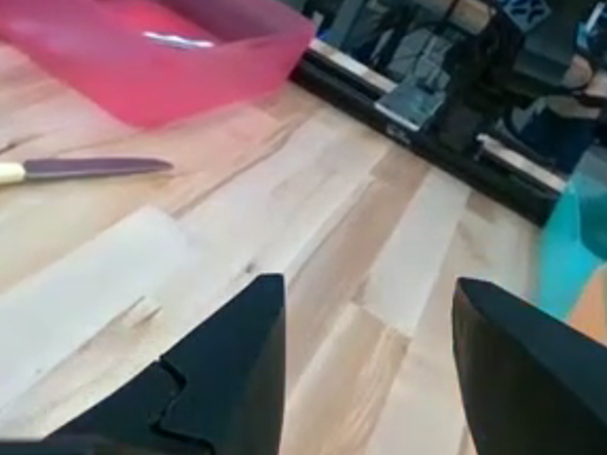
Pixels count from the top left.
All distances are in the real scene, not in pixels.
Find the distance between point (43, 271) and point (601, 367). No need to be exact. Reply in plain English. Roughly 30 cm.
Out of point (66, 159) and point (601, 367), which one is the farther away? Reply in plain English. Looks like point (66, 159).
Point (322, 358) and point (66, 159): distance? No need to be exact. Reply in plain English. They're about 19 cm apart.
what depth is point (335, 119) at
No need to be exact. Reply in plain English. 66 cm or so.
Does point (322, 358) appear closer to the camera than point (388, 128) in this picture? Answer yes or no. Yes
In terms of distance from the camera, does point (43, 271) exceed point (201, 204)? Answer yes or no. No
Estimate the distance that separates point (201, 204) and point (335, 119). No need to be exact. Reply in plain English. My estimate is 26 cm.
